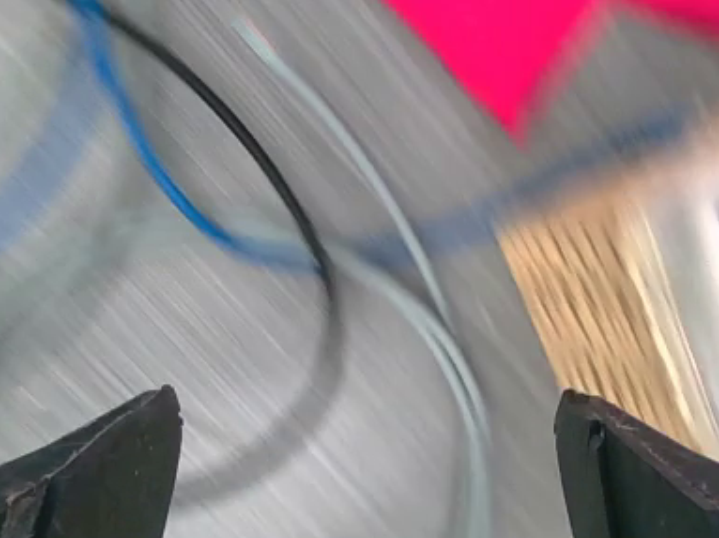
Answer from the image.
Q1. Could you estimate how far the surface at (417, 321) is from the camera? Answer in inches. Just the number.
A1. 14.3

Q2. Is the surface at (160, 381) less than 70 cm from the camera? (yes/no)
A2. Yes.

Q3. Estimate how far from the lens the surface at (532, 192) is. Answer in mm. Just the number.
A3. 366

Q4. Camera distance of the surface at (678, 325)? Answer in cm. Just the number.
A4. 20.7

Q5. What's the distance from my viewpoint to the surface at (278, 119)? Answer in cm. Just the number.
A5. 35.3

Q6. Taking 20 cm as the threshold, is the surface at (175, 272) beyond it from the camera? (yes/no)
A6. Yes.

